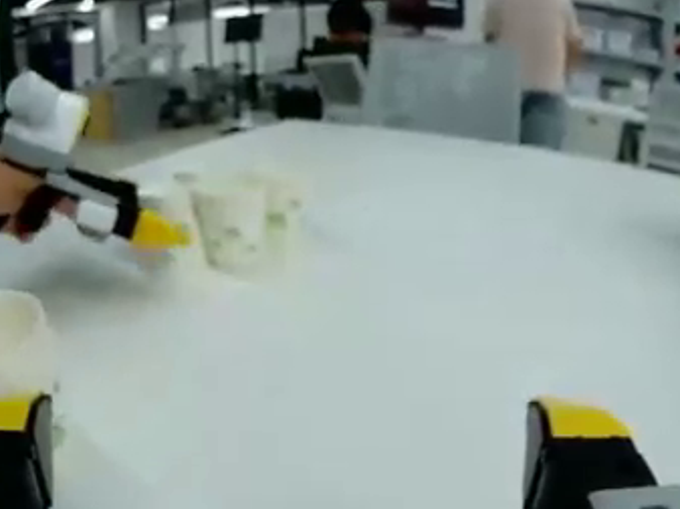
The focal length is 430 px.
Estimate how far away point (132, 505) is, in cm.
17.2
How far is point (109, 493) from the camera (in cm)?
17.8
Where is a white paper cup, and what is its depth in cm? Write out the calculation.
Pixel: (229, 207)
Edge pixels: (198, 225), (265, 225)
Span in pixels = 265 - 198 = 67 px
True span: about 6.3 cm
Distance from the camera = focal length * true span / span in pixels = 430 * 6.3 / 67 = 40.4 cm
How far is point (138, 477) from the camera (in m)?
0.191
